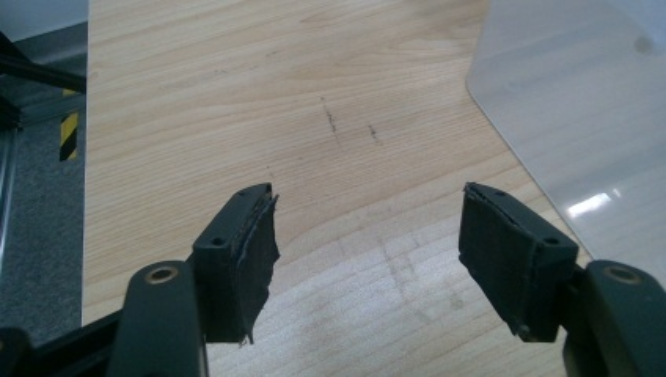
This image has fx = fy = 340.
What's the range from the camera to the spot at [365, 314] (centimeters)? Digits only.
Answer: 15.3
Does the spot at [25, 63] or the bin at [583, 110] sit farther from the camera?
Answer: spot at [25, 63]
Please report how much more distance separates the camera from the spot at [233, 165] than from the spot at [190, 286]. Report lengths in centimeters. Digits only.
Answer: 13.4
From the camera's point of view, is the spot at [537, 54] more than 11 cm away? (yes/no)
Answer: Yes
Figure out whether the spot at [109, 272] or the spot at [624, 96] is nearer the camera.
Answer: spot at [624, 96]
